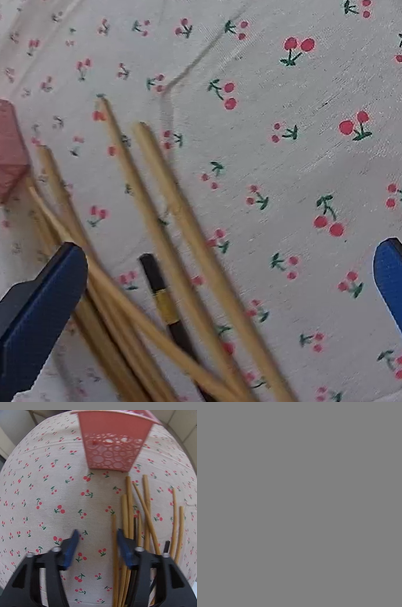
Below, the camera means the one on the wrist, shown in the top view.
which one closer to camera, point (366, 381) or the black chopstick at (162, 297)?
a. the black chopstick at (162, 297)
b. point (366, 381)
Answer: b. point (366, 381)
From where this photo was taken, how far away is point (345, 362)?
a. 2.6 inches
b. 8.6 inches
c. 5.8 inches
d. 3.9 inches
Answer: c. 5.8 inches
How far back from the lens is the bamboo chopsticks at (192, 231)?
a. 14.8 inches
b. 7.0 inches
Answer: b. 7.0 inches
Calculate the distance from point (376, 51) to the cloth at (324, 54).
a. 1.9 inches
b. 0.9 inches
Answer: b. 0.9 inches
